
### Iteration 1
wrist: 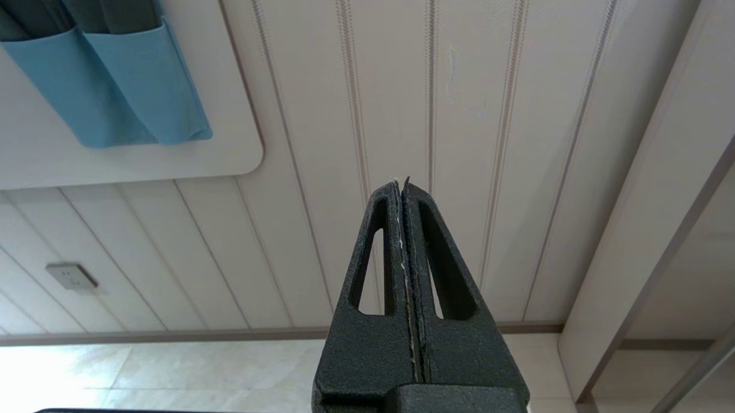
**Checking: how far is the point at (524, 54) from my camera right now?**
57.9 centimetres

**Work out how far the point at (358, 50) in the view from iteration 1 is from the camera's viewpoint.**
58.5 centimetres


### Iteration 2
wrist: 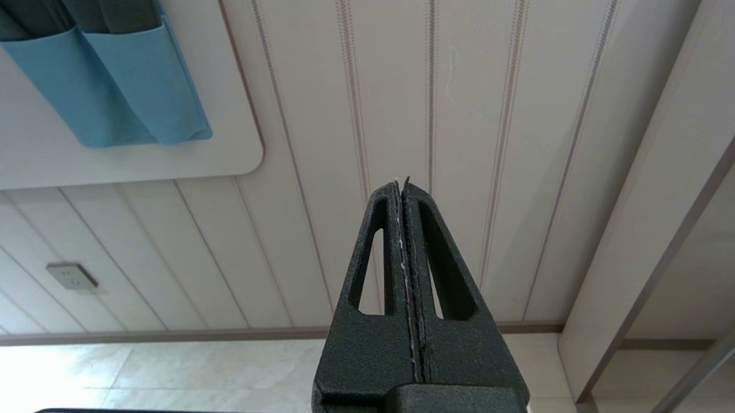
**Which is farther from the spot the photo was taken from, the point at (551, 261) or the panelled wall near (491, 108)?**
the point at (551, 261)

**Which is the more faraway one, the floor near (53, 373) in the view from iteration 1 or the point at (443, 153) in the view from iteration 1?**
the floor near (53, 373) in the view from iteration 1

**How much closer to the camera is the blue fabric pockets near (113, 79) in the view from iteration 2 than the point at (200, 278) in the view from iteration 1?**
35.6 centimetres

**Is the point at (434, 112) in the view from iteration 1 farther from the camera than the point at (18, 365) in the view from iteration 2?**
no

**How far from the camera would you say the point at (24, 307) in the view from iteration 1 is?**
106.6 centimetres

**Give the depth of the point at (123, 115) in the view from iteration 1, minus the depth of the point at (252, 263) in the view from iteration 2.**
-27.9 centimetres

